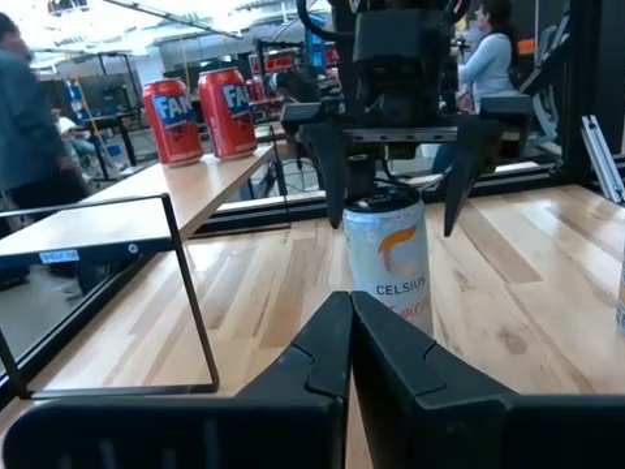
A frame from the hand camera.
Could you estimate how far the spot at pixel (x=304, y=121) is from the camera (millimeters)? 322 mm
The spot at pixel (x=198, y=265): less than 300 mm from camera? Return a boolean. false
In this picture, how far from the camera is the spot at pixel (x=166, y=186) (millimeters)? 502 mm
